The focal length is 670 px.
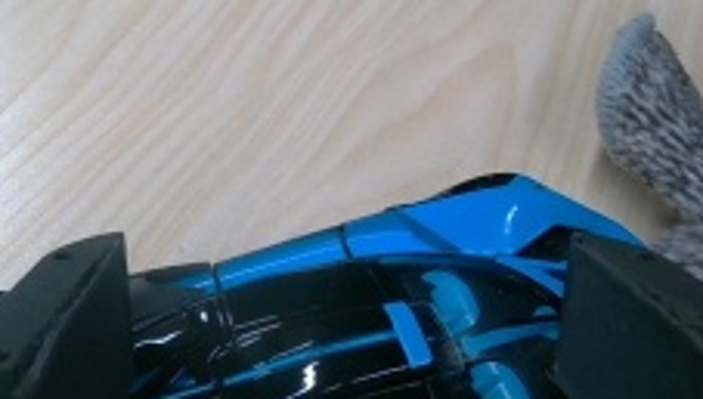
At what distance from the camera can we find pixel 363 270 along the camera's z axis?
103 millimetres

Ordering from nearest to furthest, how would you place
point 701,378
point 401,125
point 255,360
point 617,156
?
point 701,378, point 255,360, point 617,156, point 401,125

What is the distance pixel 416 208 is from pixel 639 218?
75 millimetres

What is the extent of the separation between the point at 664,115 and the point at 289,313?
103 mm

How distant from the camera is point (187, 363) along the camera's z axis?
0.293ft

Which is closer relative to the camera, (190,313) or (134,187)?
(190,313)

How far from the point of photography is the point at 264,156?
0.175 metres

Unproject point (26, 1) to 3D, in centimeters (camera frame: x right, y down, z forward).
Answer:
(-10.9, -6.7, 21.9)

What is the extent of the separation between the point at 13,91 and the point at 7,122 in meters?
0.013

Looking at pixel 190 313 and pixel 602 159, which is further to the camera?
pixel 602 159

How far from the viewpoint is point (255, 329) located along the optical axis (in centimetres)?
9.4

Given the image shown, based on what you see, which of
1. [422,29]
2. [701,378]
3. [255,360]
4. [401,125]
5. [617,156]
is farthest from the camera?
[422,29]

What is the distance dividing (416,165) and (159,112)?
0.236ft

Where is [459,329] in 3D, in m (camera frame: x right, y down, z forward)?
(0.015, 0.019, 0.097)

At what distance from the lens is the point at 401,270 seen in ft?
0.340

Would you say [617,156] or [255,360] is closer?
[255,360]

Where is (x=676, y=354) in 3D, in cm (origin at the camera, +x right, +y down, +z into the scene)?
(3.3, 1.6, 7.2)

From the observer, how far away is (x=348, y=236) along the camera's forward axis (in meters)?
0.110

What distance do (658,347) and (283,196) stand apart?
0.105 meters

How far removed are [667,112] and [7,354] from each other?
0.464 ft

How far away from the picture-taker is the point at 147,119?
0.182 meters

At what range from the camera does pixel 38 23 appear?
0.211 metres

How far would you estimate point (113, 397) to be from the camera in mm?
81
